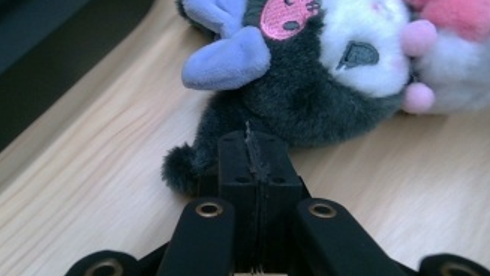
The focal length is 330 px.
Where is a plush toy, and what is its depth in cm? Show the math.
Pixel: (303, 66)
Edge pixels: (183, 77), (409, 77)
Size in pixels = 409 - 183 = 226 px
Actual size ≈ 7.3 cm
Distance = focal length * actual size / size in pixels = 330 * 7.3 / 226 = 10.7 cm
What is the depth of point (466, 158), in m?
0.127
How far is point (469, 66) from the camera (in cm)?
10.4
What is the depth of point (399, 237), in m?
0.115
